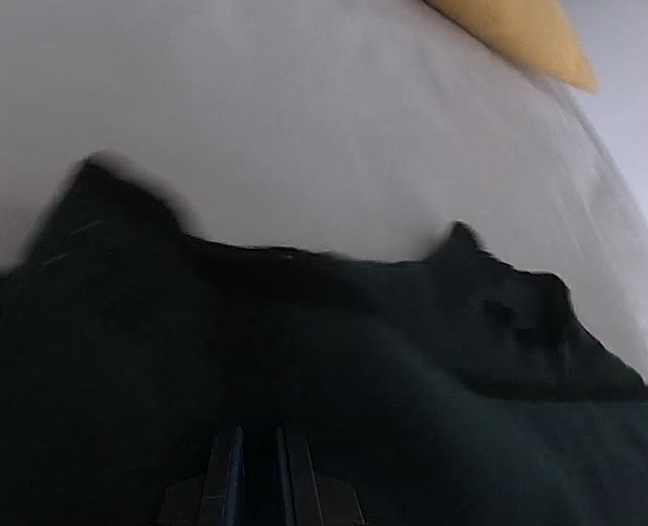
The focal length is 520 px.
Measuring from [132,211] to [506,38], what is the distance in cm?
61.9

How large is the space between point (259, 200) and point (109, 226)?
7.7cm

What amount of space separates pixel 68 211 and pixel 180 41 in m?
0.145

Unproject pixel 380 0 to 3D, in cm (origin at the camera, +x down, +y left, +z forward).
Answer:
(-27.5, -6.5, 50.1)

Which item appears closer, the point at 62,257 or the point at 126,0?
the point at 62,257

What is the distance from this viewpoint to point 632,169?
5.148ft

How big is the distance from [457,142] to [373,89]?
0.282 feet

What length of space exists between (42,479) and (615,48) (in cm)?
215.2

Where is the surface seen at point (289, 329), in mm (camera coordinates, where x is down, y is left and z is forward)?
(22, 11, 171)

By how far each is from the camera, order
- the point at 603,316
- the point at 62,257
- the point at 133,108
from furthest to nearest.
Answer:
1. the point at 603,316
2. the point at 133,108
3. the point at 62,257

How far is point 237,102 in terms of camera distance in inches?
10.07

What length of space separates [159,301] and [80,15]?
16.4 cm

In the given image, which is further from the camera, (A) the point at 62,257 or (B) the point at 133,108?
(B) the point at 133,108

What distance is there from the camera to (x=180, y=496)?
0.090m

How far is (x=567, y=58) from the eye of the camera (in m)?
0.688

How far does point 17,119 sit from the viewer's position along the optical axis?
167 millimetres

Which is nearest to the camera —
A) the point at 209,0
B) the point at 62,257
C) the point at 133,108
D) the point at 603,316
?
the point at 62,257

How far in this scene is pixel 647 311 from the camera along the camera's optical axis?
52.2 centimetres

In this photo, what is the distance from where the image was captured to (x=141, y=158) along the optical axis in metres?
0.196

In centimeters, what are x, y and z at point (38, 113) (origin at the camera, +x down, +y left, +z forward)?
(-6.0, 10.7, 17.5)

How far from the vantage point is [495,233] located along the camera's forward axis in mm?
355

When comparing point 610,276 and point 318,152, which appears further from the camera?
point 610,276

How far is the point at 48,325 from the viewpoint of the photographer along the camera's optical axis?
0.131m
